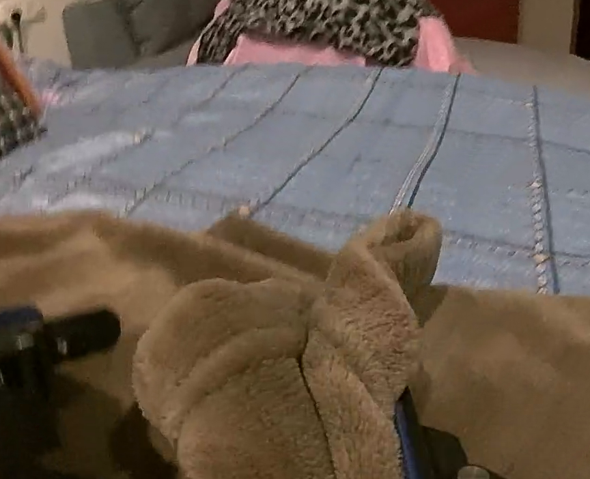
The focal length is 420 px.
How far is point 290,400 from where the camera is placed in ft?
0.261

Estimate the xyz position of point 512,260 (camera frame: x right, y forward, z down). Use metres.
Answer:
(0.168, 0.297, 0.013)

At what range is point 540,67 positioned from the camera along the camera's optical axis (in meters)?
1.705

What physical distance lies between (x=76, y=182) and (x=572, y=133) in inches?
26.46

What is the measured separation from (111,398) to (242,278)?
99 mm

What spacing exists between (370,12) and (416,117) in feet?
1.959

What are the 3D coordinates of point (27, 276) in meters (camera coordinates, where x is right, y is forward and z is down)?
(-0.217, 0.290, 0.021)

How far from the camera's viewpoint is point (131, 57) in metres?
1.338

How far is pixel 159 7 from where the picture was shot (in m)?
1.281

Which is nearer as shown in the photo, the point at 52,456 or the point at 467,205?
the point at 52,456

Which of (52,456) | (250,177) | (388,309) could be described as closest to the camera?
(388,309)

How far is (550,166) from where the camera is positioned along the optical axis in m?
0.427

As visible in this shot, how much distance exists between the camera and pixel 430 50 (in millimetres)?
984

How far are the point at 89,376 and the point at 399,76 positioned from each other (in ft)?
2.108

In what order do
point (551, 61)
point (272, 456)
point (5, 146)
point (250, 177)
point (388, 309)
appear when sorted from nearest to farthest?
point (272, 456)
point (388, 309)
point (250, 177)
point (5, 146)
point (551, 61)

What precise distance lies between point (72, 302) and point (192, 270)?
8.8cm

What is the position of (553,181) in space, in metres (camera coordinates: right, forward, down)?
(0.279, 0.397, -0.073)

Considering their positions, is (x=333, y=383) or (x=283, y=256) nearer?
(x=333, y=383)

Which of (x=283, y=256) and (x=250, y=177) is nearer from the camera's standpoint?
(x=283, y=256)

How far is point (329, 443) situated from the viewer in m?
0.075

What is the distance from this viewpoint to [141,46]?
134.2 cm

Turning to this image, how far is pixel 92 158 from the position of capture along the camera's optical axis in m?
0.543

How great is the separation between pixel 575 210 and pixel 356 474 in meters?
0.390
